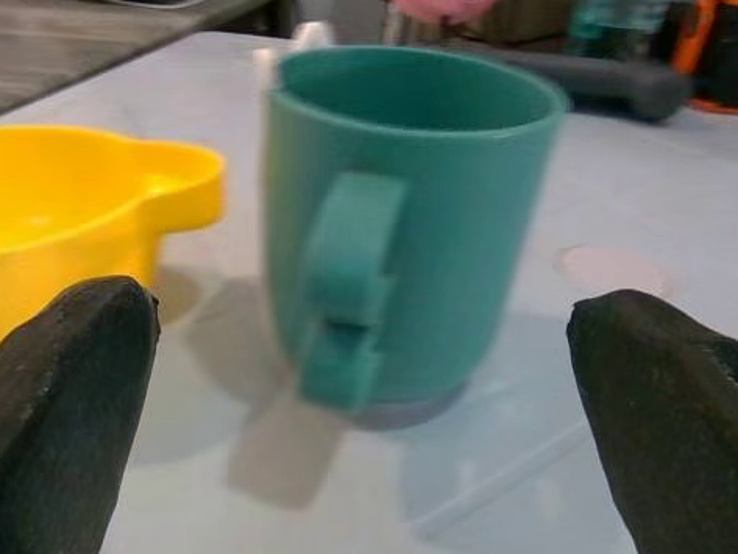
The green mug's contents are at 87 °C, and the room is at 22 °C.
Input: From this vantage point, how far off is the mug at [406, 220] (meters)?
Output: I'd say 0.145m.
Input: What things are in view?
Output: A green mug, a yellow bowl-like container, a white table and dark gripper fingers
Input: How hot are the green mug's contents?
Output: The green mug's contents are at 87 °C.
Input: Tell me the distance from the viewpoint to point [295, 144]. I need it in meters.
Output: The camera is 0.149m from point [295, 144].
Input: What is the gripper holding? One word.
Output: Nothing
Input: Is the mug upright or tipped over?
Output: Upright
